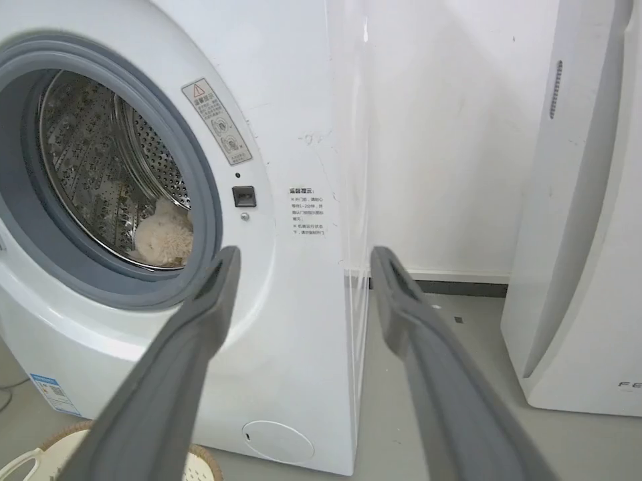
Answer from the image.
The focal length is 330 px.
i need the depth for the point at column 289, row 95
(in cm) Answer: Around 25.6 cm.
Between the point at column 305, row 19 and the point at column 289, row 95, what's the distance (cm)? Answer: Roughly 5.3 cm in a straight line.
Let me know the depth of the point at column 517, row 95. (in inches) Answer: Close to 25.9 in.
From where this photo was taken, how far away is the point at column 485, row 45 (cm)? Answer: 62.6 cm, roughly.
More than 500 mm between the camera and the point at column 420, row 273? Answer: yes
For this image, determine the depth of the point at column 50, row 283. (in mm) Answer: The point at column 50, row 283 sits about 460 mm away.
